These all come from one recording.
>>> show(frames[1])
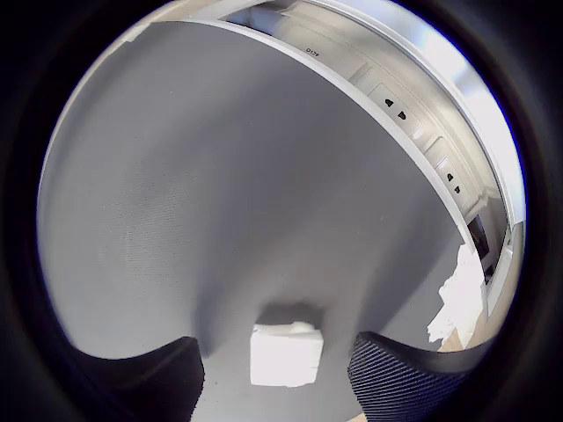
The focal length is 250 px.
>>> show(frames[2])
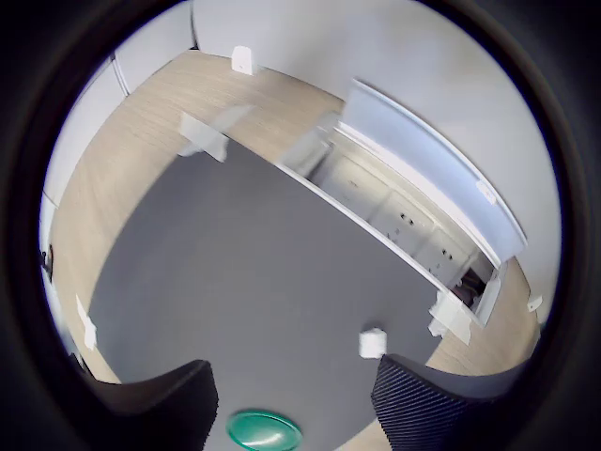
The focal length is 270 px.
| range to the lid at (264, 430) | 7.7 inches |
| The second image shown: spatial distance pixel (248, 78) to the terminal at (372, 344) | 15.3 inches |
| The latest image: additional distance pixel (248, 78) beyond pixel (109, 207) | 2.4 inches |
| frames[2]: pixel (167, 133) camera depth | 11.7 inches |
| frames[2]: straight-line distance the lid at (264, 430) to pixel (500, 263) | 14.9 inches |
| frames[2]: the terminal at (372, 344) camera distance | 8.8 inches |
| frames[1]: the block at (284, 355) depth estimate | 2.8 inches |
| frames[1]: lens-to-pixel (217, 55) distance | 3.3 inches |
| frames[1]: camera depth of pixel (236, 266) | 3.2 inches |
